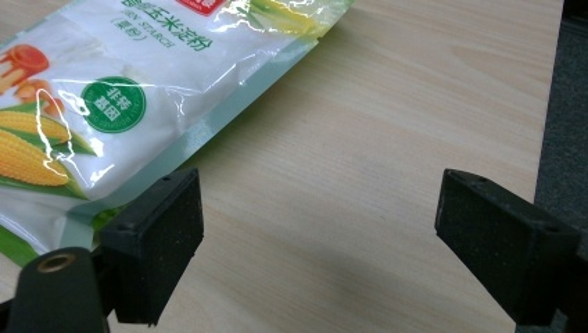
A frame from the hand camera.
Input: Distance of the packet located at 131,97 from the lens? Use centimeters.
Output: approximately 13 centimeters
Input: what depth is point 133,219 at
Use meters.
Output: approximately 0.06 meters
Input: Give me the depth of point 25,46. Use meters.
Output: approximately 0.14 meters
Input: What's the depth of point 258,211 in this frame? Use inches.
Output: approximately 6 inches
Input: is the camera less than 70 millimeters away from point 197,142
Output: nope
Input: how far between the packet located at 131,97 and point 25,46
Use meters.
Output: approximately 0.06 meters
